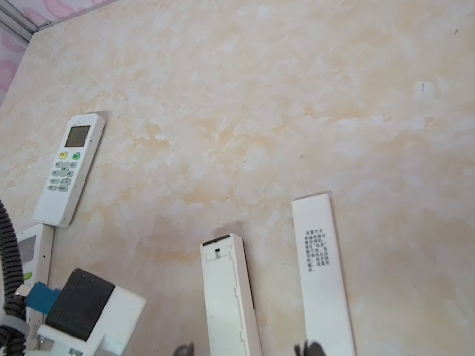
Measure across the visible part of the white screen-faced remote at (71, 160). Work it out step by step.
Real size: about 13.1 cm
Opposite edges: (49, 224), (88, 113)
Size in the image = sqrt((88 - 49)^2 + (224 - 113)^2) = 118 px
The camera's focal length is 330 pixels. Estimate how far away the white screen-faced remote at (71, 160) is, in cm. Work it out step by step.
Depth = focal length * real size / size in the image = 330 * 13.1 / 118 = 36.6 cm
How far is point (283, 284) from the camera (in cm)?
23.7
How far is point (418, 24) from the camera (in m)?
0.261
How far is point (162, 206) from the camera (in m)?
0.316
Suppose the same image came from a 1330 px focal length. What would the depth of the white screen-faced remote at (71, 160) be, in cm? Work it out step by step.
Depth = focal length * real size / size in the image = 1330 * 13.1 / 118 = 147.7 cm
